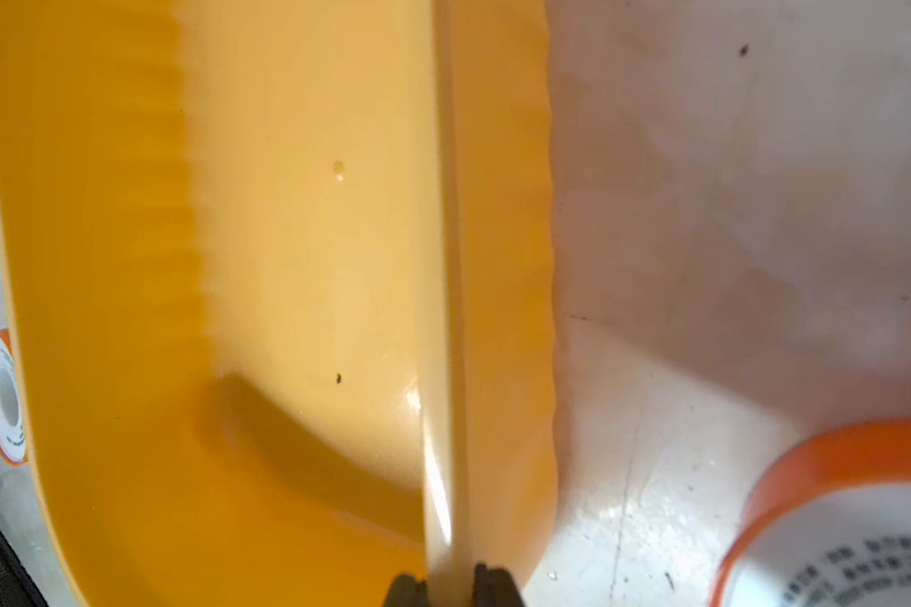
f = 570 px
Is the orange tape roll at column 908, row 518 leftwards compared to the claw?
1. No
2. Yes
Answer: 1
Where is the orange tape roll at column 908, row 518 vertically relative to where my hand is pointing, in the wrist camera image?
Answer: up: 20 millimetres
